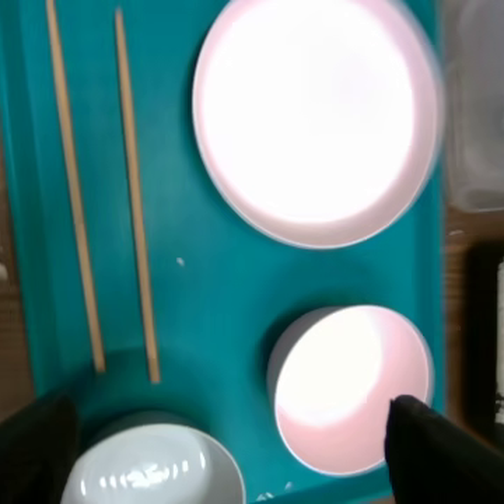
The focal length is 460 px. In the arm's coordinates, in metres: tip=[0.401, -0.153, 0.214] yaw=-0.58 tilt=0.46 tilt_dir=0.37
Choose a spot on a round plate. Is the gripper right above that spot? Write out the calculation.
Round plate: pixel (318, 95)
Going straight down, the gripper lands at: (141, 275)
Error right in the picture ~ 0.124 m
Error up in the picture ~ 0.125 m
Picture right, in the arm's axes = (cos(yaw), sin(yaw)) = (cos(-0.58), sin(-0.58)) = (0.836, -0.548)
Picture up, in the arm's axes = (-sin(yaw), cos(yaw)) = (0.548, 0.836)
Move = error right * picture right + error up * picture up = 0.124 * (0.836, -0.548) + 0.125 * (0.548, 0.836) = (0.172, 0.037) m
Target = tip + move = (0.401, -0.153) + (0.172, 0.037) = (0.573, -0.116) m
Distance to move = sqrt(0.172**2 + 0.037**2) = 0.176 m
Lined up (within 0.02 m)? 0.176 >= 0.02, so no
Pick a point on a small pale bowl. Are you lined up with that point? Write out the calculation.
Small pale bowl: pixel (349, 357)
Going straight down, the gripper lands at: (141, 275)
Error right in the picture ~ 0.154 m
Error up in the picture ~ -0.067 m
Picture right, in the arm's axes = (cos(yaw), sin(yaw)) = (cos(-0.58), sin(-0.58)) = (0.836, -0.548)
Picture up, in the arm's axes = (-sin(yaw), cos(yaw)) = (0.548, 0.836)
Move = error right * picture right + error up * picture up = 0.154 * (0.836, -0.548) + (-0.067) * (0.548, 0.836) = (0.092, -0.140) m
Target = tip + move = (0.401, -0.153) + (0.092, -0.140) = (0.493, -0.293) m
Distance to move = sqrt(0.092**2 + (-0.140)**2) = 0.168 m
Lined up (within 0.02 m)? 0.168 >= 0.02, so no
